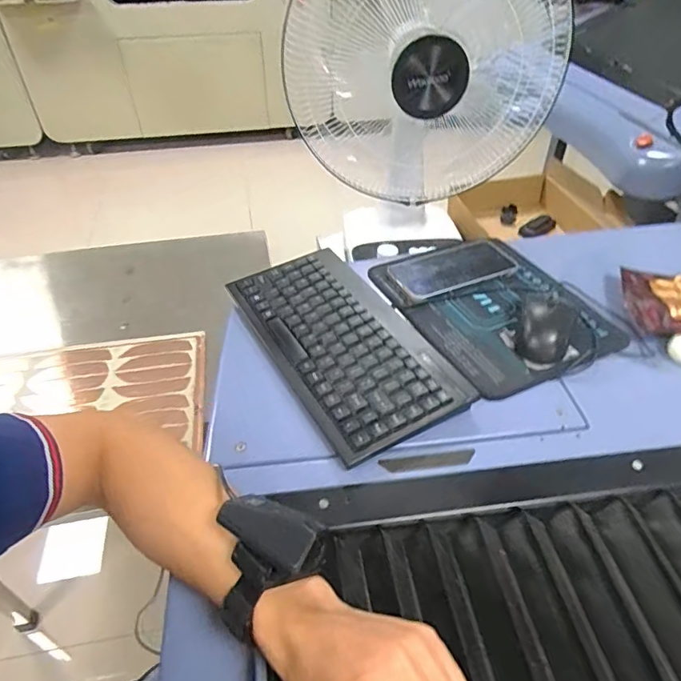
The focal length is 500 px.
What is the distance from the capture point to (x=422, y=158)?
3.234 feet

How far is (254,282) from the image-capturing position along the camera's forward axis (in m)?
0.610

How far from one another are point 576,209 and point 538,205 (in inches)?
4.07

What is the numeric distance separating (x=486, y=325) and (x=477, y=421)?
146 millimetres

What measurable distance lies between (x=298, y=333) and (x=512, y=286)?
28.4cm

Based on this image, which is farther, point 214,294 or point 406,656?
point 214,294

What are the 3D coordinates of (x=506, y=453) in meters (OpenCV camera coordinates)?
(0.150, 0.102, 0.456)

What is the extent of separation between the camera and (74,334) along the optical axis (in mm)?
1037

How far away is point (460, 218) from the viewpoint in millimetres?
1318

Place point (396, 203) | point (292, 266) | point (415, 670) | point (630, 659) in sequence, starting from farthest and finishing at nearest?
point (396, 203) > point (292, 266) > point (630, 659) > point (415, 670)

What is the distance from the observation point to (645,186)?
4.551ft

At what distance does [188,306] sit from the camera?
108.0 centimetres

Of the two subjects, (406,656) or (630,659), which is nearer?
(406,656)

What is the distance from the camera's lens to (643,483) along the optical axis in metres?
0.434

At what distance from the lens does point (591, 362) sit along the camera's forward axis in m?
0.534

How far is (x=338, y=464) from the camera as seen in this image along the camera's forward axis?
0.444 meters

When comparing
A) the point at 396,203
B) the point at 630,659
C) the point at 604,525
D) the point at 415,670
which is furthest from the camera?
the point at 396,203

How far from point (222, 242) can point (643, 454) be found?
1.001 m

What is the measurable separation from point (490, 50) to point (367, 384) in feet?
2.336

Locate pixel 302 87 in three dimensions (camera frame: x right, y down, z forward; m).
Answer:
(-0.069, -0.462, 0.921)

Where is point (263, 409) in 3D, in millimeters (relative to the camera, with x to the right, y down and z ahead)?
(-73, 66, 480)

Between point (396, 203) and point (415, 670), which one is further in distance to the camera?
point (396, 203)

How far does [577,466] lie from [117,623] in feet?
3.995
